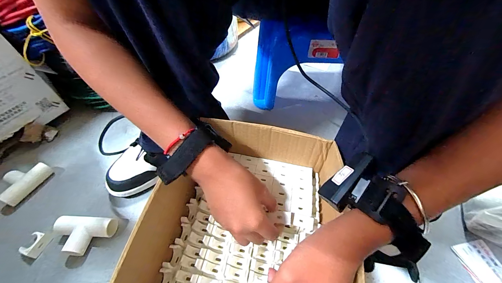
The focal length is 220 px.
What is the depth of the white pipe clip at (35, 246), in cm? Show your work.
Endpoints: (48, 233), (27, 257)
Real span ≈ 5.1 cm
Apparent span = sqrt((48 - 27)^2 + (257 - 233)^2) = 32 px
Depth = focal length * real span / apparent span = 220 * 5.1 / 32 = 35.1 cm
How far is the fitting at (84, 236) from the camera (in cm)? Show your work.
Endpoints: (52, 227), (117, 230)
Real span ≈ 10.3 cm
Apparent span = sqrt((117 - 52)^2 + (230 - 227)^2) = 65 px
Depth = focal length * real span / apparent span = 220 * 10.3 / 65 = 34.9 cm
